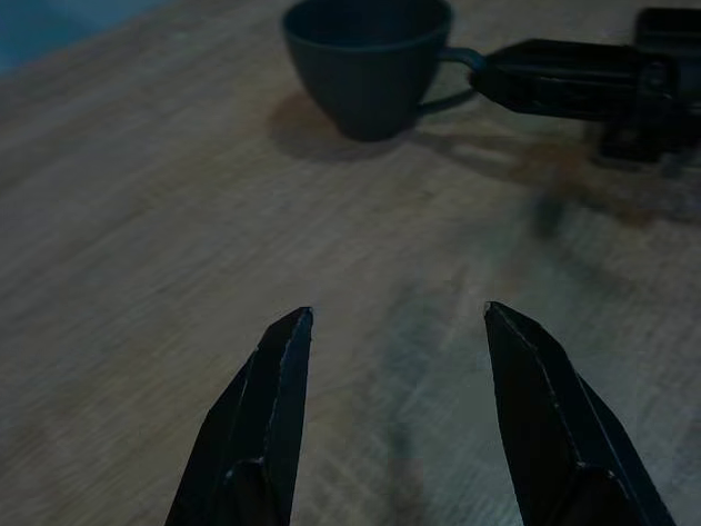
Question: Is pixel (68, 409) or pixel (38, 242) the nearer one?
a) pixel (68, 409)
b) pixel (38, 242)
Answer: a) pixel (68, 409)

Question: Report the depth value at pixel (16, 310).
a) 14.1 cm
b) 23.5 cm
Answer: b) 23.5 cm

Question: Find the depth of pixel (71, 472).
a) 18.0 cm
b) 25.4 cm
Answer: a) 18.0 cm

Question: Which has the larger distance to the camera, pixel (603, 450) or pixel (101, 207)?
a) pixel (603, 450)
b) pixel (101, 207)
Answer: b) pixel (101, 207)

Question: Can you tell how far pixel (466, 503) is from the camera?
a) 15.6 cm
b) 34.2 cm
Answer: a) 15.6 cm

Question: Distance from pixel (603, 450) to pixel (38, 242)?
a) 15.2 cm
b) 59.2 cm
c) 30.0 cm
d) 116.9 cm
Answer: c) 30.0 cm

